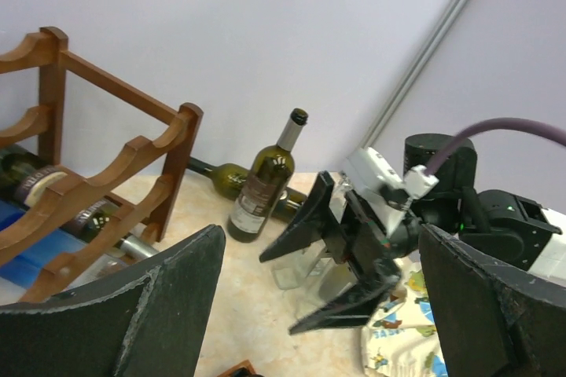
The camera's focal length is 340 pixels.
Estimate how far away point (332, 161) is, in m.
1.069
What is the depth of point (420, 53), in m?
0.929
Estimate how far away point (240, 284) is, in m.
0.609
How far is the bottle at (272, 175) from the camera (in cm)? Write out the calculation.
Physical span: about 7.2 cm
Opposite edges: (251, 165), (287, 183)
Span in the image = sqrt((287 - 251)^2 + (183 - 165)^2) = 40 px
Distance = focal length * physical span / span in the image = 340 * 7.2 / 40 = 61.2 cm
